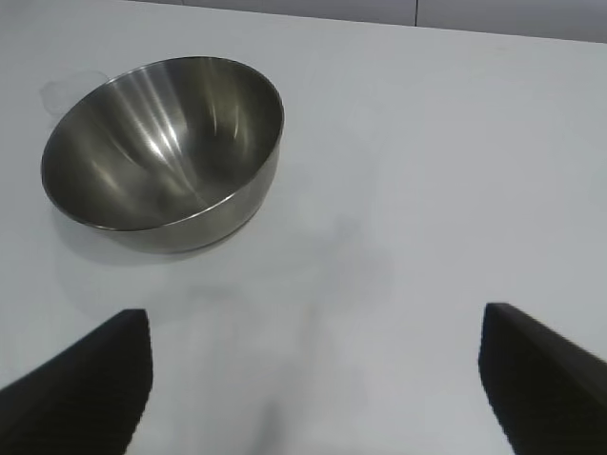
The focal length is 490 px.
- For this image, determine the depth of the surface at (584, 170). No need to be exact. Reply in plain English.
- The surface at (584, 170) sits 0.47 m from the camera.
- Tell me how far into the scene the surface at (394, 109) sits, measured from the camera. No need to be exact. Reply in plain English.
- The camera sees the surface at (394, 109) at a depth of 0.55 m.
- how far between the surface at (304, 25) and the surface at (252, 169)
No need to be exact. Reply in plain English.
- In the real scene, the surface at (304, 25) and the surface at (252, 169) are separated by 0.30 m, point to point.
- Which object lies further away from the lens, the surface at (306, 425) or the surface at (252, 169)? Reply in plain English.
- Of the surface at (306, 425) and the surface at (252, 169), the more distant from the viewpoint is the surface at (252, 169).
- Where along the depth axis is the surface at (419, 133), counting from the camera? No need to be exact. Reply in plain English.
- The surface at (419, 133) is at a depth of 0.52 m.
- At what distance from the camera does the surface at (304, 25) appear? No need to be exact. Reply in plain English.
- The surface at (304, 25) lies at roughly 0.68 m from the camera.
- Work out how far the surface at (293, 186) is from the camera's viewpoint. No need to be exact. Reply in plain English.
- The surface at (293, 186) appears at a camera distance of 0.49 m.
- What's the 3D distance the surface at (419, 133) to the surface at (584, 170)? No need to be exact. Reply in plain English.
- A string stretched from the surface at (419, 133) to the surface at (584, 170) would measure 0.16 m.
